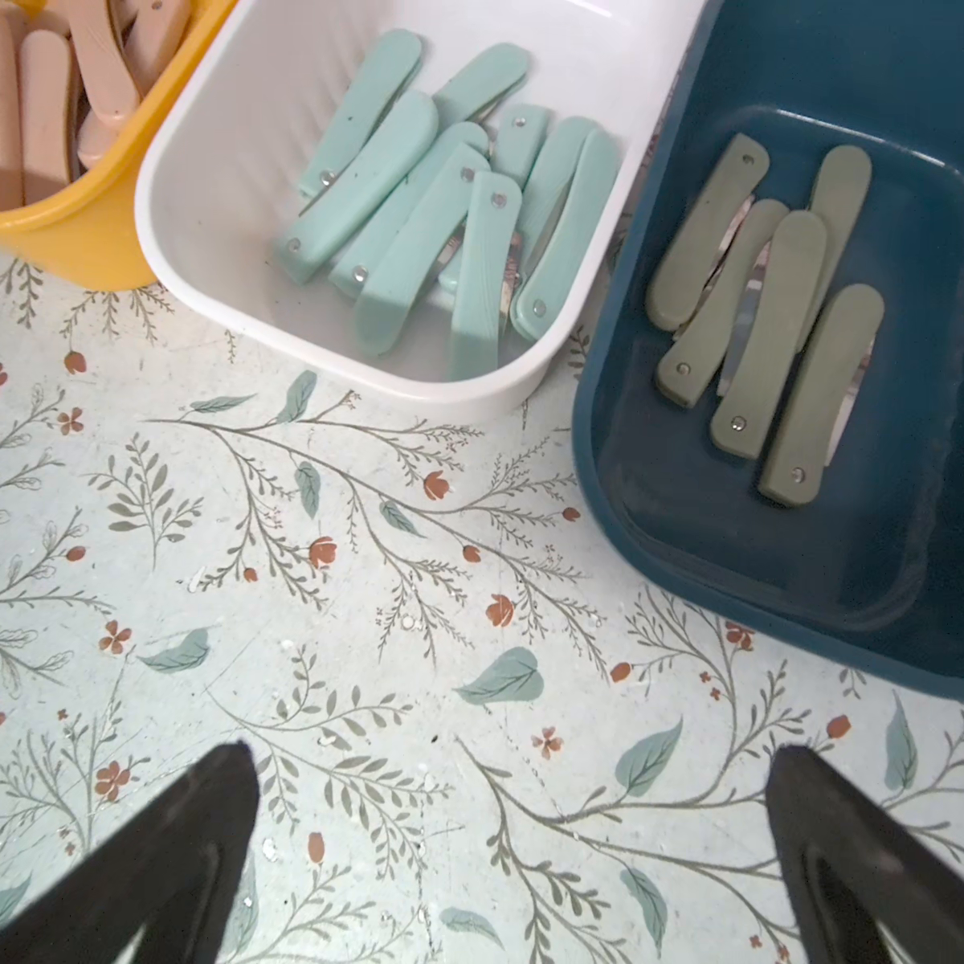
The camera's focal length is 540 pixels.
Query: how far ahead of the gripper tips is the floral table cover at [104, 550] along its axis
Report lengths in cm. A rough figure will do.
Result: That'd be 13 cm.
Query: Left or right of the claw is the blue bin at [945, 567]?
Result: I'd say right.
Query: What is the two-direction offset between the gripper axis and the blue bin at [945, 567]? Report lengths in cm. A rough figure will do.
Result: Shift 17 cm right and 4 cm down.
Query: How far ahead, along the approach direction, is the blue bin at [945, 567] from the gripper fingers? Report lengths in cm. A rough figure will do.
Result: Looks like 11 cm.
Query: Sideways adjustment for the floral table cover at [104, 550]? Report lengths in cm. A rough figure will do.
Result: It comes to 18 cm left.
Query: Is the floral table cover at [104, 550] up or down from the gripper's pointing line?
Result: Go down.
